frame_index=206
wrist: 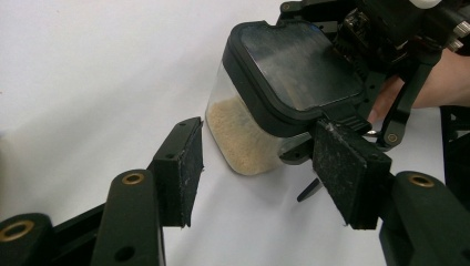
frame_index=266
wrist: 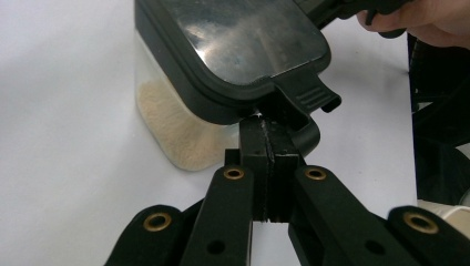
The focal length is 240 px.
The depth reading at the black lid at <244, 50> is 10.4 centimeters.
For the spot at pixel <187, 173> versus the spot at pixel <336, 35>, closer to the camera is the spot at pixel <187, 173>.
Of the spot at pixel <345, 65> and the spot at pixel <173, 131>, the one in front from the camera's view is the spot at pixel <173, 131>.
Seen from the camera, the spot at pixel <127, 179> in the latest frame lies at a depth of 14.1 centimeters.
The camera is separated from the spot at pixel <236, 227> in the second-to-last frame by 17.1 centimeters.
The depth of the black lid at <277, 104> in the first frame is 12.2 centimeters.
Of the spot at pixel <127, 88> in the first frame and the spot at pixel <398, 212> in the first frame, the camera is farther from the spot at pixel <127, 88> in the first frame.
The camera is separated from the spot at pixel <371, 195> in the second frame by 19.8 centimeters.
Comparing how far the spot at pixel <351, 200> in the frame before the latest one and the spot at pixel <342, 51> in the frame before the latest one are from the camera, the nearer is the spot at pixel <351, 200> in the frame before the latest one.
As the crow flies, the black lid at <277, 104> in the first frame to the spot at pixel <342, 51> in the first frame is 8.1 centimeters.
